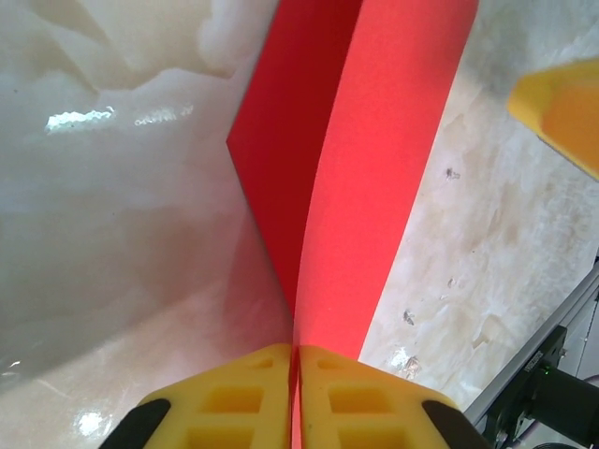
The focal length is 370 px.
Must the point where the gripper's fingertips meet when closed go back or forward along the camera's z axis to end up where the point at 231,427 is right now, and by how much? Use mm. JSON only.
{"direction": "back", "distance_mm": 36}

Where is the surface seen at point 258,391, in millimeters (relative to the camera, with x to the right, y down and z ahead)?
(-7, 31, 69)

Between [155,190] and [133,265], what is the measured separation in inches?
0.82

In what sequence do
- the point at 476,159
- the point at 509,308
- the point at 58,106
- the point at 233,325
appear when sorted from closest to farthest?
the point at 58,106
the point at 233,325
the point at 476,159
the point at 509,308

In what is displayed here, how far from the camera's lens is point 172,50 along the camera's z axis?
0.090 metres

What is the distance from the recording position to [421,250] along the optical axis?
7.60 inches

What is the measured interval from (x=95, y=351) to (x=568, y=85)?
0.139 m

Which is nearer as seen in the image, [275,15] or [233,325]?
[275,15]

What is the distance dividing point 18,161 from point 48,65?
0.83 inches

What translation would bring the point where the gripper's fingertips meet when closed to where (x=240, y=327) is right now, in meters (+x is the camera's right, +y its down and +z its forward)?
(-0.019, 0.000, 0.033)

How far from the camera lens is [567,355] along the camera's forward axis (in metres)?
0.563

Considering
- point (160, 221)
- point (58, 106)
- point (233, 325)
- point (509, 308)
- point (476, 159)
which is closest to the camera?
point (58, 106)

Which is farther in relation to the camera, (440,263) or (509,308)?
(509,308)

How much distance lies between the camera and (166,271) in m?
0.104

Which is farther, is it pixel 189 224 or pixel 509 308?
pixel 509 308

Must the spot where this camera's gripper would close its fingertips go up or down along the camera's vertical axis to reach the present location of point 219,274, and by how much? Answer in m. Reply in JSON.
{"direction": "up", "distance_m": 0.020}

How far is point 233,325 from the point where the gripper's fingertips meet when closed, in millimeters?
38

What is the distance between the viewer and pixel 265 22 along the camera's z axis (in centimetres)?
10.4

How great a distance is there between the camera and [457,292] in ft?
0.776

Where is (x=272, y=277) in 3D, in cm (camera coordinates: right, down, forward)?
(-0.7, 1.8, 13.1)

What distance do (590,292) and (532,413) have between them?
10.60 inches

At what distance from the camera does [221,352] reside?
124 mm

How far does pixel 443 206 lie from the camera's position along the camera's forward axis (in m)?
0.195

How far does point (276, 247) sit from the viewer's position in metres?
0.105

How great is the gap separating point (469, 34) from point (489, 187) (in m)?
0.095

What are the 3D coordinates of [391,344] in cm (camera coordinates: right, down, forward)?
(5.3, 6.3, 19.8)

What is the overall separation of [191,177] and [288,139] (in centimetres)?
2.9
